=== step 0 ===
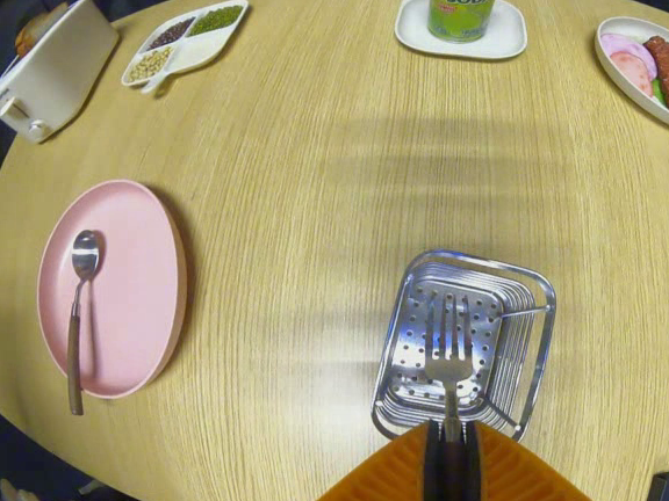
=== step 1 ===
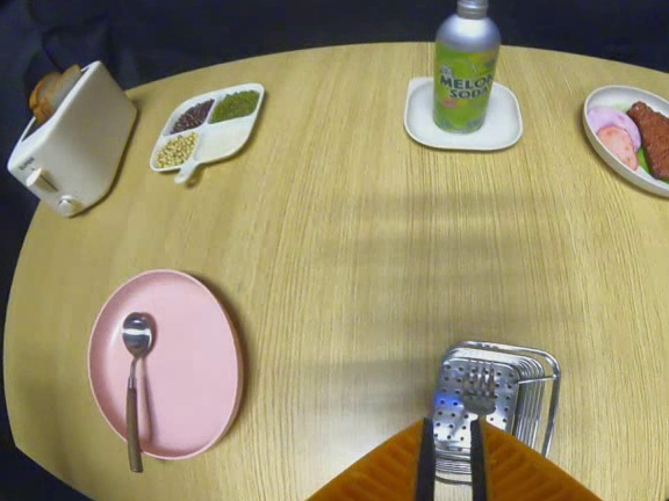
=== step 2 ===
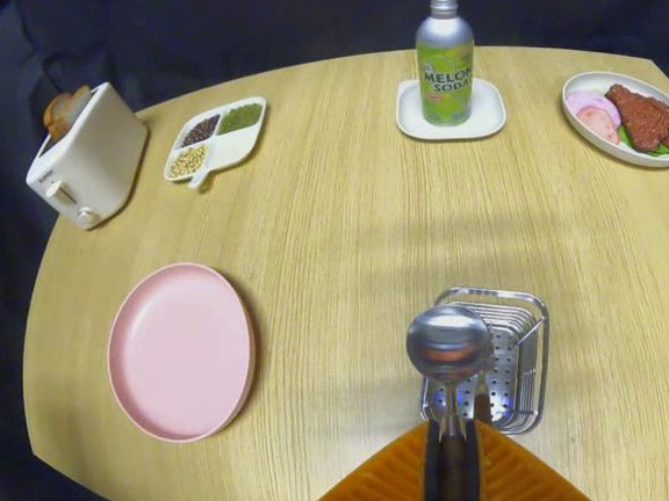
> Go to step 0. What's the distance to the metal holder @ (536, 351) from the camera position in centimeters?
23 cm
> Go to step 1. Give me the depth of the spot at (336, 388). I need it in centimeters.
31 cm
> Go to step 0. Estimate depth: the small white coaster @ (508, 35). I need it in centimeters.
32 cm
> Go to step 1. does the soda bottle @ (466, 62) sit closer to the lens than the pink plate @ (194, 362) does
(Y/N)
Y
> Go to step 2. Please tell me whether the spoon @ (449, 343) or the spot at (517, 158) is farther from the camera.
the spot at (517, 158)
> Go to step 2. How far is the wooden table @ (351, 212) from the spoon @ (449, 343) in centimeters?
27 cm
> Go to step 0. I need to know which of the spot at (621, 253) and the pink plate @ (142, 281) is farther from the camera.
the pink plate @ (142, 281)
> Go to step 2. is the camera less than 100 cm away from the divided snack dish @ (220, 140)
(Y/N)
Y
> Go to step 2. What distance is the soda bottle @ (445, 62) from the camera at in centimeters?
34 cm
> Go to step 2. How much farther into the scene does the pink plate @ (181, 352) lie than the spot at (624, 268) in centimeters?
9 cm
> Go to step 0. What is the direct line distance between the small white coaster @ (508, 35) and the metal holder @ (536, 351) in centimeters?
36 cm
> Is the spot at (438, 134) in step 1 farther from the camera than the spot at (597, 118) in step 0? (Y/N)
Y
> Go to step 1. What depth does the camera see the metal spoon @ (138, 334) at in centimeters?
36 cm
